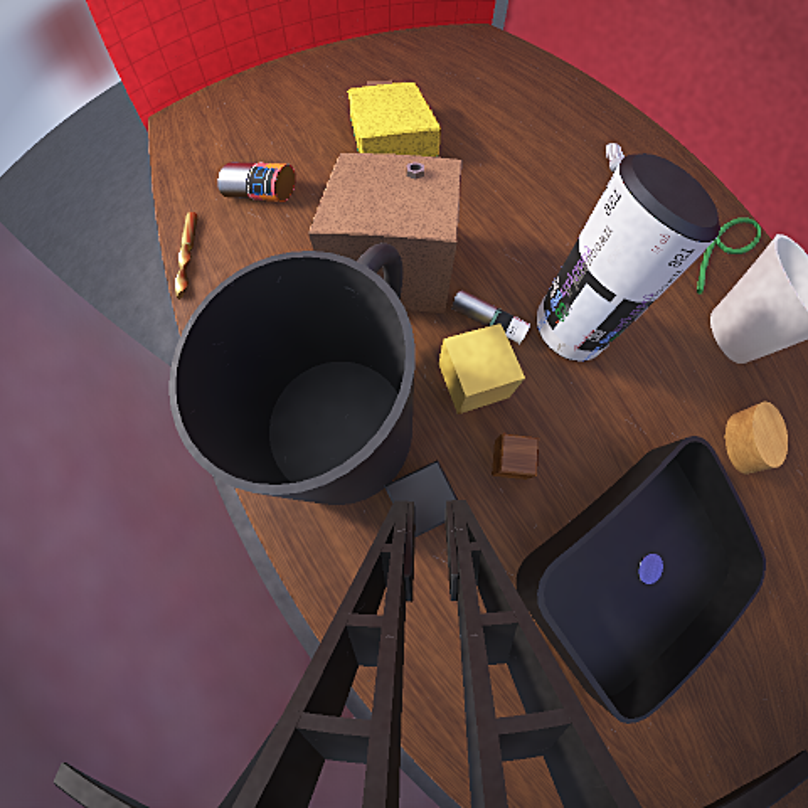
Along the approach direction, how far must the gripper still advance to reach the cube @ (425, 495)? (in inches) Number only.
2.1

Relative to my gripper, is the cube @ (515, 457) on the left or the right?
right

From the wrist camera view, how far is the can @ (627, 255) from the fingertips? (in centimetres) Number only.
13.2

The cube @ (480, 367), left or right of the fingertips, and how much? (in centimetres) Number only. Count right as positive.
2.7

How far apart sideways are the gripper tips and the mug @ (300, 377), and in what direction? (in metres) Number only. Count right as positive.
-0.078

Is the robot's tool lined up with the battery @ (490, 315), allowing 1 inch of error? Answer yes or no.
no

